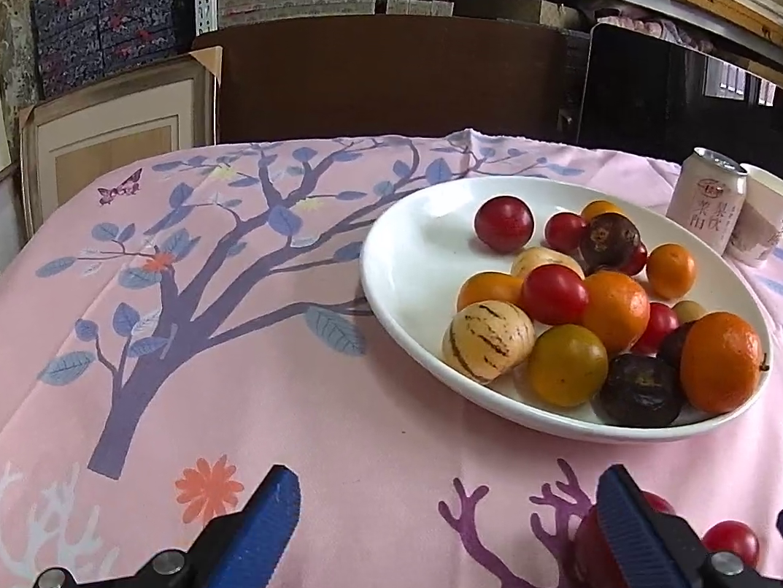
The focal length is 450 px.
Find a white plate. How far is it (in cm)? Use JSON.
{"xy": [419, 255], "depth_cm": 28.4}
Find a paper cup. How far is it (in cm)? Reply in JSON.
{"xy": [772, 205], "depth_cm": 30.4}
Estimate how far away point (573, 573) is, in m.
0.155
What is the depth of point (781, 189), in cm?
32.6
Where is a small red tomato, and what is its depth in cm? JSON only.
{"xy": [553, 298], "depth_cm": 19.6}
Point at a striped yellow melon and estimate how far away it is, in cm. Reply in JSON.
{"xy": [488, 340], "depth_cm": 17.9}
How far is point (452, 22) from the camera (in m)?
0.814
